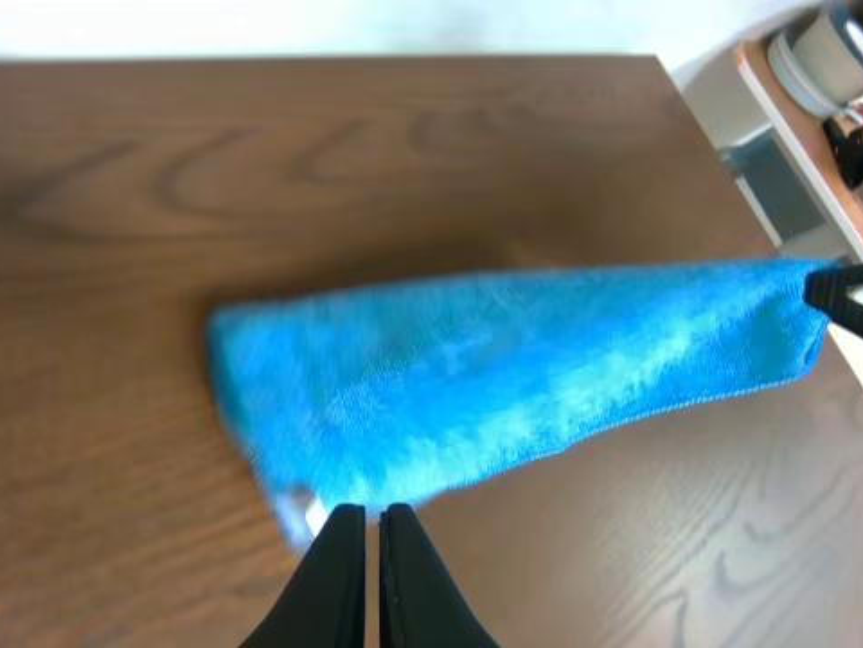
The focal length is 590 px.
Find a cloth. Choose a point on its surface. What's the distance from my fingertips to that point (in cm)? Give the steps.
Where the fingertips would meet: at (361, 532), depth ≈ 9.5 cm
Cloth: at (401, 387), depth ≈ 32.2 cm
Ahead = object depth - fingertip depth = 32.2 - 9.5 = 22.7 cm
Right of the fingertips ≈ 2.0 cm
Down from the fingertips ≈ 0.1 cm
Distance = √(ahead² + right² + down²) = √(22.7² + 2.0² + 0.1²) = 22.8 cm
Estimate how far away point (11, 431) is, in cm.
28.6
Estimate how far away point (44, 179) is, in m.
0.342
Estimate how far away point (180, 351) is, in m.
0.343
